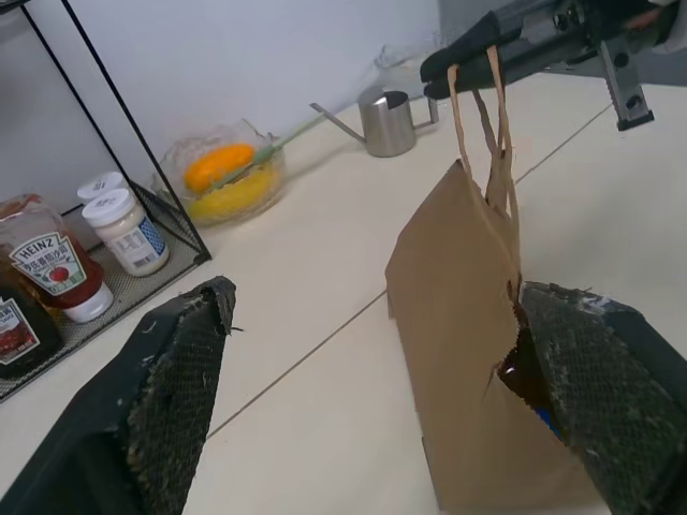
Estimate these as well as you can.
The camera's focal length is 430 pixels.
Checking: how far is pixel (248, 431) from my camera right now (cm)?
32.6

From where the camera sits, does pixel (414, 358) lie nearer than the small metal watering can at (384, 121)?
yes

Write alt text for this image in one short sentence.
A robotic gripper holds a torn brown paper bag by its handles over a pale surface, with condiments and a bowl of produce nearby.

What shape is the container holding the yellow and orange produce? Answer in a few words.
A round bowl

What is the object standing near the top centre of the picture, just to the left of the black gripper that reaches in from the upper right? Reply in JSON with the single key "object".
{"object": "small metal watering can"}

